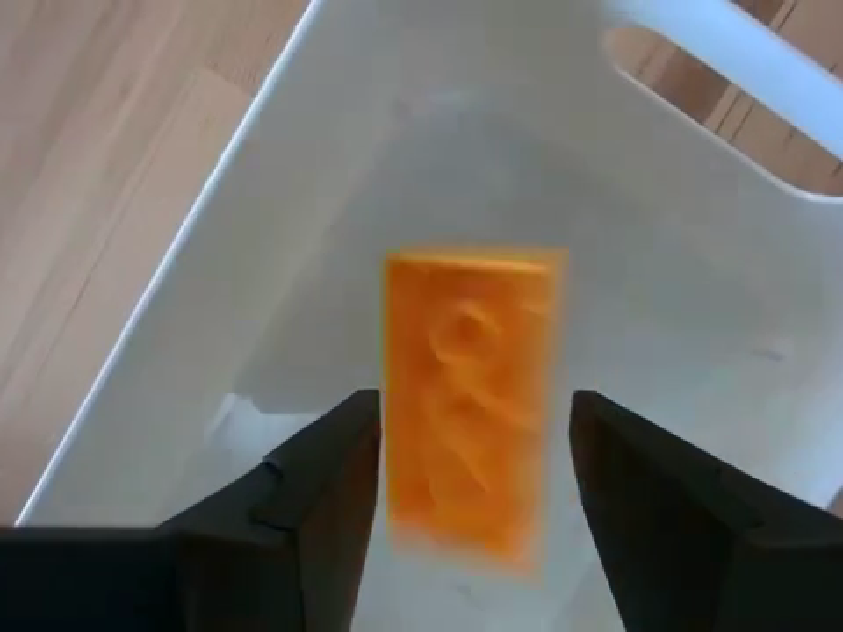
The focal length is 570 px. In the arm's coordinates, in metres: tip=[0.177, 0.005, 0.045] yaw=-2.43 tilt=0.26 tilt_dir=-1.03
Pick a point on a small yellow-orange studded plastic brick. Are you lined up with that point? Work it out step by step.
Small yellow-orange studded plastic brick: pixel (469, 299)
Where the gripper would land: (485, 420)
Gap right in the image ≈ -0.002 m
Gap up in the image ≈ 0.023 m
Image right, in the arm's axes = (cos(yaw), sin(yaw)) = (cos(-2.43), sin(-2.43)) = (-0.757, -0.653)
Image up, in the arm's axes = (-sin(yaw), cos(yaw)) = (0.653, -0.757)
Move = gap right × image right + gap up × image up = -0.002 × (-0.757, -0.653) + 0.023 × (0.653, -0.757) = (0.017, -0.016) m
Target = tip + move = (0.177, 0.005) + (0.017, -0.016) = (0.194, -0.011) m
Length of the move = √(0.017² + (-0.016)²) = 0.023 m
Lined up (within 0.02 m)? 0.023 ≥ 0.02, so no
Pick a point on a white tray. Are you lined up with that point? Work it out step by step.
White tray: pixel (777, 308)
Where the gripper would land: (485, 420)
Gap right in the image ≈ 0.098 m
Gap up in the image ≈ 0.017 m
Image right, in the arm's axes = (cos(yaw), sin(yaw)) = (cos(-2.43), sin(-2.43)) = (-0.757, -0.653)
Image up, in the arm's axes = (-sin(yaw), cos(yaw)) = (0.653, -0.757)
Move = gap right × image right + gap up × image up = 0.098 × (-0.757, -0.653) + 0.017 × (0.653, -0.757) = (-0.063, -0.077) m
Target = tip + move = (0.177, 0.005) + (-0.063, -0.077) = (0.114, -0.072) m
Length of the move = √((-0.063)² + (-0.077)²) = 0.099 m
Lined up (within 0.02 m)? 0.099 ≥ 0.02, so no
